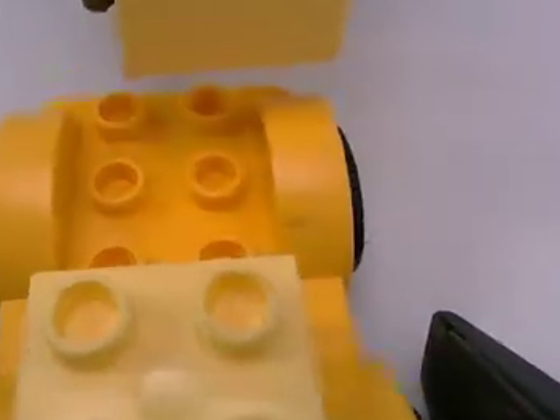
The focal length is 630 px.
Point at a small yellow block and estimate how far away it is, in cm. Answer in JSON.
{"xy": [169, 384], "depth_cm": 6.3}
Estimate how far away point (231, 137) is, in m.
0.11
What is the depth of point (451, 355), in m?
0.08
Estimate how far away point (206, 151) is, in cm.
10.5
